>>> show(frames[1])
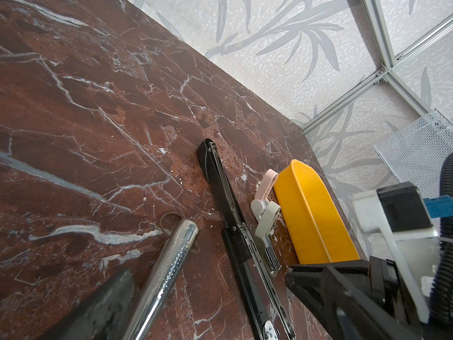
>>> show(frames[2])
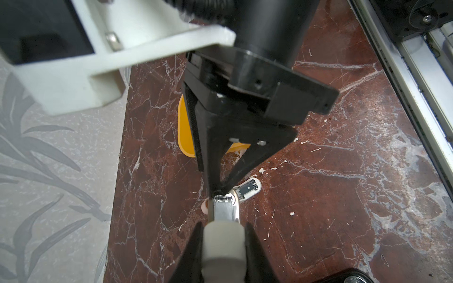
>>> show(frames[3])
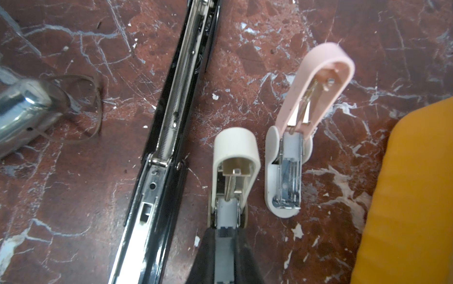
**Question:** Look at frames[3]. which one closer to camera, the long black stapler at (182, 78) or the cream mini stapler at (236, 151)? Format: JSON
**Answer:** {"result": "cream mini stapler"}

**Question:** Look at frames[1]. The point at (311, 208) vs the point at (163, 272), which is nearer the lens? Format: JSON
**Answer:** {"result": "point at (163, 272)"}

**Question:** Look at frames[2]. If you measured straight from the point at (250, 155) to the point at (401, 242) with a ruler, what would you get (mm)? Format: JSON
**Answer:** {"result_mm": 242}

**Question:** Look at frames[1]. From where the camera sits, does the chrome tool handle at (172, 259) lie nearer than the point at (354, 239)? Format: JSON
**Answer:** {"result": true}

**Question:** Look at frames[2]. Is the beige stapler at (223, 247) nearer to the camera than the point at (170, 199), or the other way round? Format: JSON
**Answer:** {"result": "beige stapler at (223, 247)"}

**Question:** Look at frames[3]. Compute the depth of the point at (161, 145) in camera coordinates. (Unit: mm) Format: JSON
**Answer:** {"result_mm": 112}

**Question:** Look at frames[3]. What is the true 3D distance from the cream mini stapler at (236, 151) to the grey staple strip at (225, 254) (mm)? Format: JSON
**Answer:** {"result_mm": 52}

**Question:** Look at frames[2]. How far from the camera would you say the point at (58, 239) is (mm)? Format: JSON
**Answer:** {"result_mm": 407}

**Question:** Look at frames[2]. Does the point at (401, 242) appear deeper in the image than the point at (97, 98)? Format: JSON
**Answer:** {"result": true}

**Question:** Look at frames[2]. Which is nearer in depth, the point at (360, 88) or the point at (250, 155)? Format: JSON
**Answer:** {"result": "point at (250, 155)"}

